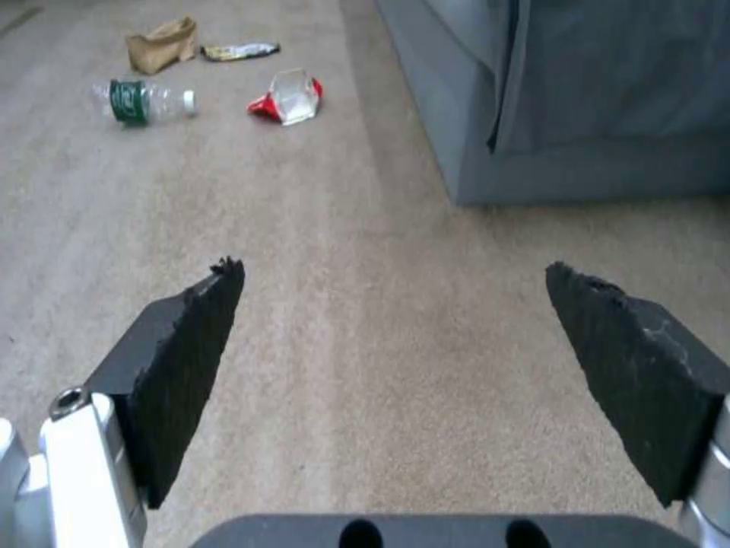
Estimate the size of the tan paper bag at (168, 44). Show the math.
True size ≈ 17.3 cm
Edges: (129, 58), (196, 35)
Apparent size = √((196 - 129)² + (58 - 35)²) = 71 px
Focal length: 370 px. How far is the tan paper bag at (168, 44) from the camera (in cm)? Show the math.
Depth = focal length · true size / apparent size = 370 · 17.3 / 71 = 90.2 cm
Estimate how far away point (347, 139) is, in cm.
72.5
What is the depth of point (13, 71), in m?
0.890
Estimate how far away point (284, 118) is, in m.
0.753
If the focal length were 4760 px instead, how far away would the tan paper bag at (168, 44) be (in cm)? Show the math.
Depth = focal length · true size / apparent size = 4760 · 17.3 / 71 = 1159.8 cm
